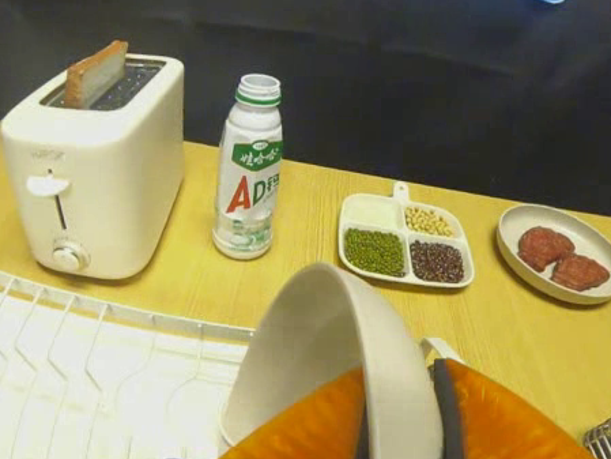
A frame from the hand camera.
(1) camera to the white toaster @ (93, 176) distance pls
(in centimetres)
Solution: 30.1 cm
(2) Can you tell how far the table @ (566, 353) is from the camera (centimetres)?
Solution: 35.6 cm
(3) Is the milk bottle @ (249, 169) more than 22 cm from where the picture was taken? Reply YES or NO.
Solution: YES
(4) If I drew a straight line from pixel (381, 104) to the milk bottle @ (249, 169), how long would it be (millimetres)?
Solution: 433 mm
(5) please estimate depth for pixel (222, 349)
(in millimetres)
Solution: 326 mm
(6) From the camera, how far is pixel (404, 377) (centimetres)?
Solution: 10.6 cm
